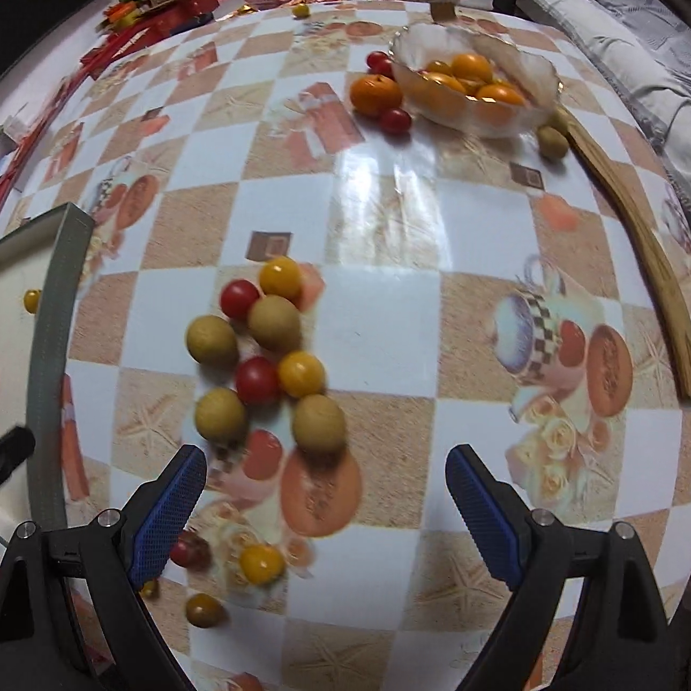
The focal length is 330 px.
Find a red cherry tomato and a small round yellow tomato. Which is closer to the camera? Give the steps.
Red cherry tomato: pixel (239, 295), depth ≈ 15.9 cm
Small round yellow tomato: pixel (262, 564), depth ≈ 13.7 cm
Compare the depths: 13.7 < 15.9
Closer: small round yellow tomato
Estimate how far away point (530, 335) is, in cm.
14.8
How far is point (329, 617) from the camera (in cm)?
14.0
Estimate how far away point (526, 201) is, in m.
0.160
